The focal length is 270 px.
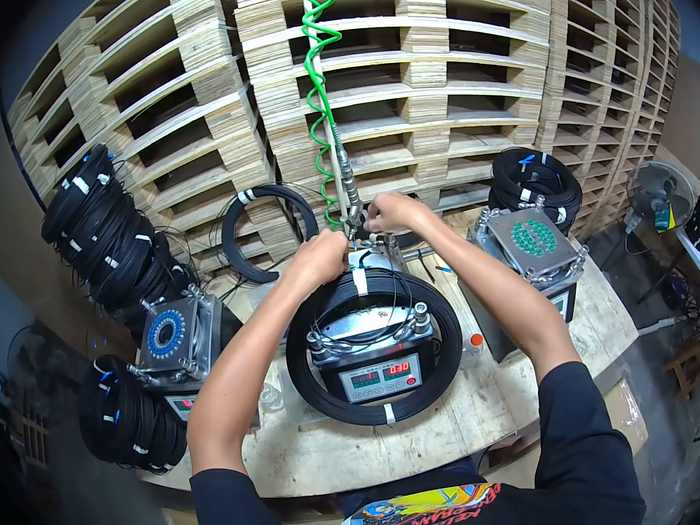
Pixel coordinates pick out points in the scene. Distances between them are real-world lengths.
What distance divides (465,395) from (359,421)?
0.914 feet

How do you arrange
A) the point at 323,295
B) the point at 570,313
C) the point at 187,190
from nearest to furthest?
the point at 323,295 < the point at 570,313 < the point at 187,190

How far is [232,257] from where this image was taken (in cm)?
82.0

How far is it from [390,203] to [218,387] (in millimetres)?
360

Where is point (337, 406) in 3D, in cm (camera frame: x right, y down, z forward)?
(-2.8, 27.0, 45.4)

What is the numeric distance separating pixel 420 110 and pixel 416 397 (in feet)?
2.57

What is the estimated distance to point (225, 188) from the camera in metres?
0.88

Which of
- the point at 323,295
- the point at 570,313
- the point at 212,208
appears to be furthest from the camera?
the point at 212,208

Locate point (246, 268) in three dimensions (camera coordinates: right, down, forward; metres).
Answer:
(-0.342, 0.019, 0.843)

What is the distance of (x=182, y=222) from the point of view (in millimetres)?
845

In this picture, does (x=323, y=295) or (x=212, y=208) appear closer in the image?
(x=323, y=295)

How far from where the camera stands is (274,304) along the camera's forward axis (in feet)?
1.05

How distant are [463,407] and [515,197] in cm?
59.5

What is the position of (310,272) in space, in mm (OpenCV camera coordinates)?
(-52, 13, 351)

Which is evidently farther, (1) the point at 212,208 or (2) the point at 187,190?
(1) the point at 212,208

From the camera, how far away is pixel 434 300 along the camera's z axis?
42.3cm

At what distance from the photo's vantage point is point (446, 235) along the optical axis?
13.87 inches

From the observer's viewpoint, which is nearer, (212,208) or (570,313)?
(570,313)

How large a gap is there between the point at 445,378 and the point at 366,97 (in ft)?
2.41

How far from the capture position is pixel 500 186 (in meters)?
0.73

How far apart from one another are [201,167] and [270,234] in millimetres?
361

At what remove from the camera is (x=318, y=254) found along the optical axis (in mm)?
379

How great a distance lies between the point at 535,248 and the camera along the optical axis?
17.84 inches
